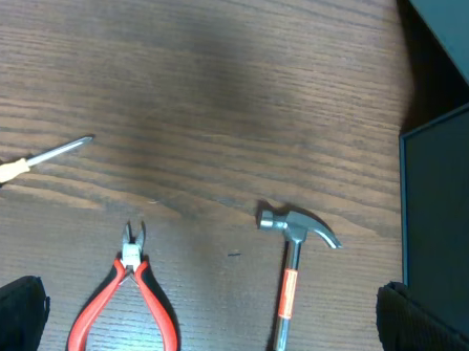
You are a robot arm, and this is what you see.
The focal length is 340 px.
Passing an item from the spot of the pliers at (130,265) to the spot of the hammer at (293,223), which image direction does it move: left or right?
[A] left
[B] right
B
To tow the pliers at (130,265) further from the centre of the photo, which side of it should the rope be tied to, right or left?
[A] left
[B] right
A
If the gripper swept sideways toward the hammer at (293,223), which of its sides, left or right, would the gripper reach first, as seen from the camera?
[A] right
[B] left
B
